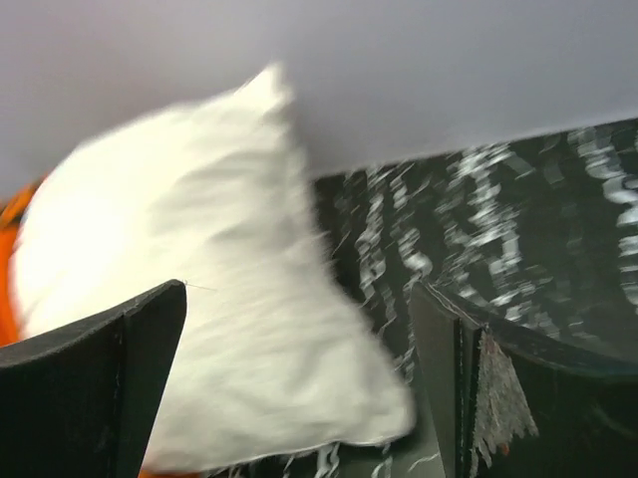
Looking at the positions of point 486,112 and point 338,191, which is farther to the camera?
point 338,191

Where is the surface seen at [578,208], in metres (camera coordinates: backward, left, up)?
(-0.415, -0.277, 0.036)

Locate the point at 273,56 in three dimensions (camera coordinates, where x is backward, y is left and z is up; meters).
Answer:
(-0.489, 0.058, 0.234)

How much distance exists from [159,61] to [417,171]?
1.263 feet

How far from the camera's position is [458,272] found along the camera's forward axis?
1.410 feet

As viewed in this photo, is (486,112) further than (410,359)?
Yes

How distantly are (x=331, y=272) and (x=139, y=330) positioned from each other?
405 millimetres

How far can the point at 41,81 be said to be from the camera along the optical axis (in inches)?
23.86

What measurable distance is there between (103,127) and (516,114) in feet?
2.095

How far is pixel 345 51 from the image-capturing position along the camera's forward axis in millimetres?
465

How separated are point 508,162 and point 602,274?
180mm

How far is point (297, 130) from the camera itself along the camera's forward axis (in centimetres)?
57.4

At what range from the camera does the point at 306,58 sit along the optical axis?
0.482m

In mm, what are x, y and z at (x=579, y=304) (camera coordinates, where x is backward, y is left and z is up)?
(-361, -242, -57)

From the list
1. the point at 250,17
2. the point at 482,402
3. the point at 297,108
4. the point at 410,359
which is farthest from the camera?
the point at 297,108

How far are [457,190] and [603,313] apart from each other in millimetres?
212

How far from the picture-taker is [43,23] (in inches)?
20.49

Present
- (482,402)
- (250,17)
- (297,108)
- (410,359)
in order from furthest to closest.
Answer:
(297,108) → (250,17) → (410,359) → (482,402)

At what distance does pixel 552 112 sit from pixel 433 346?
469 millimetres

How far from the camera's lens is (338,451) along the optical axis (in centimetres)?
37.3

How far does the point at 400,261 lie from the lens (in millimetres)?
469

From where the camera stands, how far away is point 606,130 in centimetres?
45.6

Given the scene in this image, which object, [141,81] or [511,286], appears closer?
[511,286]
